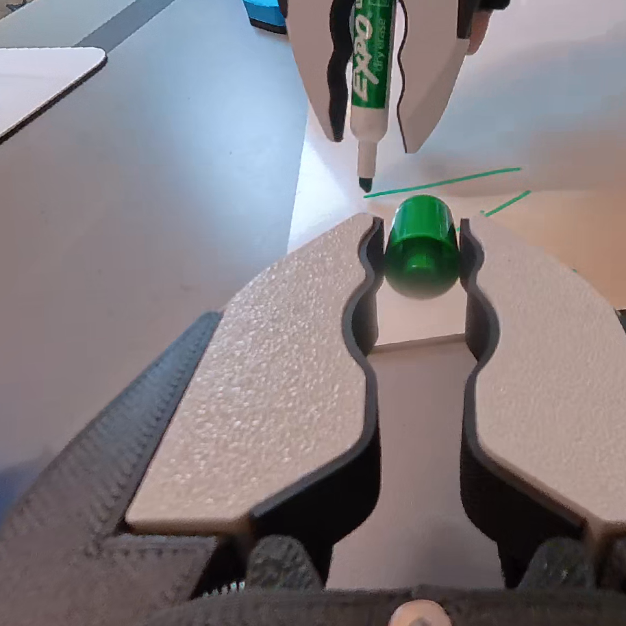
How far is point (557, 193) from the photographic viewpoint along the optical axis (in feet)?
0.744

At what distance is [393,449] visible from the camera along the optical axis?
18.0 centimetres

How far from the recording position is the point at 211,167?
31.9 centimetres

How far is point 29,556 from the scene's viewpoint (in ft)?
0.229

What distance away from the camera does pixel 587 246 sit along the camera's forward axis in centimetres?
20.4

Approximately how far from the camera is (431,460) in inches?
6.85

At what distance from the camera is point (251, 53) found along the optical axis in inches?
16.09
